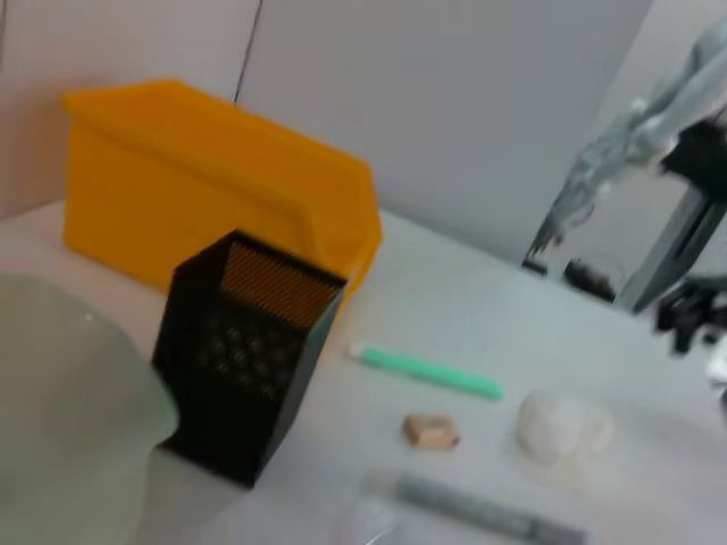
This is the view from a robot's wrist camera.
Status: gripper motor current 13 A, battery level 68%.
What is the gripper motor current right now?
The gripper motor current is 13 A.
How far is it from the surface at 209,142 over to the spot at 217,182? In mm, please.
139 mm
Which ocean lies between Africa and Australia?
The Indian Ocean
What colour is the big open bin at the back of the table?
The big bin is a bright yellow-orange.
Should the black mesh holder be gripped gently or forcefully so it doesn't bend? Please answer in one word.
Gently
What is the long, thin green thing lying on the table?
It looks like a green pen or marker.
